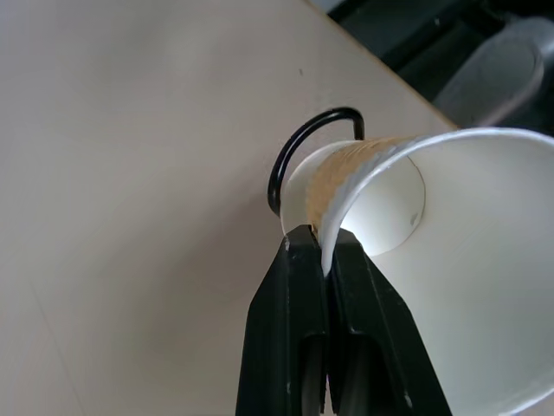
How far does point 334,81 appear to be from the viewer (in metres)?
0.297

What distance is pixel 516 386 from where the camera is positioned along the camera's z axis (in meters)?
0.087

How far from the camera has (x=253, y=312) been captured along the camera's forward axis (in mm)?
63

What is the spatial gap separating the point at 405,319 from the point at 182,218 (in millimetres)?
263

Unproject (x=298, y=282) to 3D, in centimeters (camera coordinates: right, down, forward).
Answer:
(0.4, 1.4, 6.5)

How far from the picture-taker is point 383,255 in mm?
167

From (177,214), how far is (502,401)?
0.266 m

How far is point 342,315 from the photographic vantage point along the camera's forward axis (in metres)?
0.062

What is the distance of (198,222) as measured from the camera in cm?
29.7

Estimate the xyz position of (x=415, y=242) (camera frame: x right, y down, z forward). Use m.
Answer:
(0.065, 0.015, 0.161)

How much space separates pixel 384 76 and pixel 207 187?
180 millimetres

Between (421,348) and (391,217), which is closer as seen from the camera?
(421,348)

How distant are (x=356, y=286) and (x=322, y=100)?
0.836 ft

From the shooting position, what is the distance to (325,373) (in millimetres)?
61

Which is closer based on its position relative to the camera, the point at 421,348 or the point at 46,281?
the point at 421,348

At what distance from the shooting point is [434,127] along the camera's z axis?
27.2 cm

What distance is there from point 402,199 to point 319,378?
11.8cm

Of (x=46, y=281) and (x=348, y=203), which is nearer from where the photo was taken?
(x=348, y=203)

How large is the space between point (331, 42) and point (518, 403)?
0.976ft

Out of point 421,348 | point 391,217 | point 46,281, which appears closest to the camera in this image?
point 421,348

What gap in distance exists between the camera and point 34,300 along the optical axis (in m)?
0.323

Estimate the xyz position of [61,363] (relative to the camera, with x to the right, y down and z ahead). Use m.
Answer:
(-0.195, 0.139, 0.304)

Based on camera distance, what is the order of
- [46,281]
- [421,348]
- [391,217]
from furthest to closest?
1. [46,281]
2. [391,217]
3. [421,348]
